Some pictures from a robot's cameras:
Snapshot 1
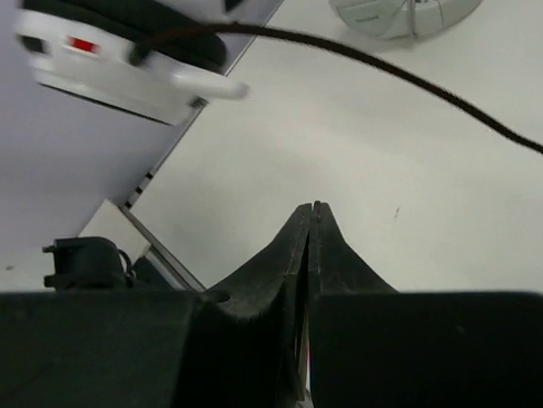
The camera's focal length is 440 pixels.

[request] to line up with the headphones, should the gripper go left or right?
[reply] right
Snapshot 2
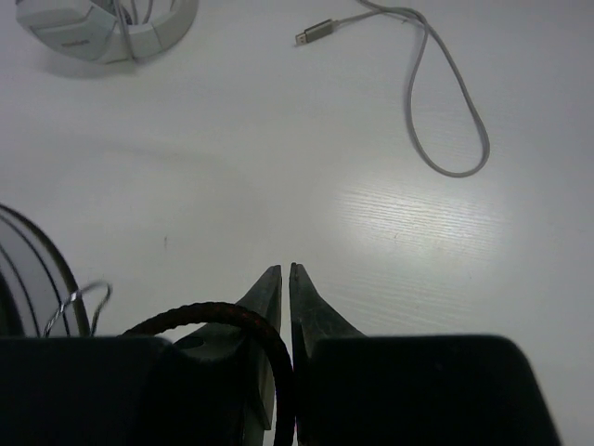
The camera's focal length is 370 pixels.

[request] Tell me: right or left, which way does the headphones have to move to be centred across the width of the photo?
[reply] right
